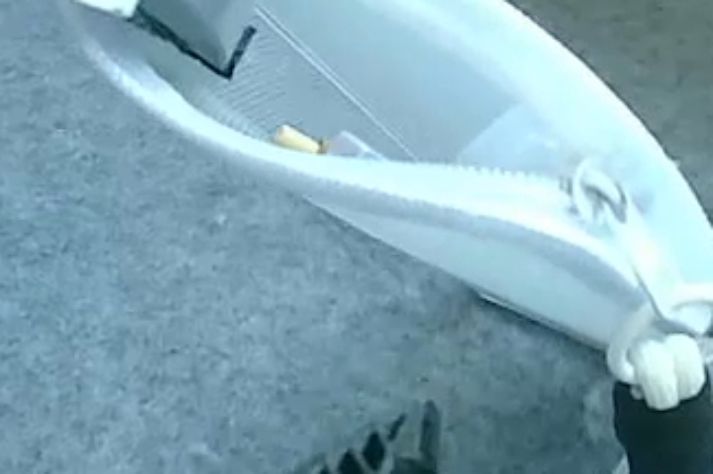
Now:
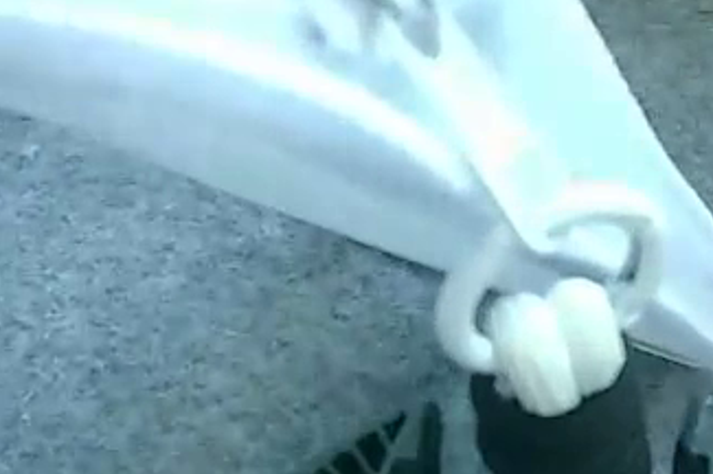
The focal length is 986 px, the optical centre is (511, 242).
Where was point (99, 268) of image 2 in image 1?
[279, 314]
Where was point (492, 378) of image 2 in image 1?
[630, 386]
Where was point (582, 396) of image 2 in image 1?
[680, 400]
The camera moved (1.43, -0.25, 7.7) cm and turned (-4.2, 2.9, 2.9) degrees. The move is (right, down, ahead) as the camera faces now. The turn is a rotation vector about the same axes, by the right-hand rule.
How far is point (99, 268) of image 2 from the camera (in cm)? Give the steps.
In image 1: (279, 314)
Lens distortion: small
With the camera's turn undone = (279, 314) rotated by (4.2, -2.9, -2.9) degrees = (229, 255)
Shift in x = 229 - 99 = 130 px
Pixels from centre = 229 - 511 = -282 px
Depth = (focal length × move right - pixels from centre × move ahead) / shift = (986 × 1.43 - (-282) × 7.7) / 130 = (1409.98 - (-2171.4)) / 130 = 3581.38 / 130 = 27.5 cm
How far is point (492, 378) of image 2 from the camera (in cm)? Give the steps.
In image 1: (630, 386)
Lens distortion: small
With the camera's turn undone = (630, 386) rotated by (4.2, -2.9, -2.9) degrees = (584, 307)
Shift in x = 584 - 492 = 92 px
Pixels from centre = 584 - 511 = 73 px
Depth = (focal length × move right - pixels from centre × move ahead) / shift = (986 × 1.43 - 73 × 7.7) / 92 = (1409.98 - 562.1) / 92 = 847.88 / 92 = 9.2 cm
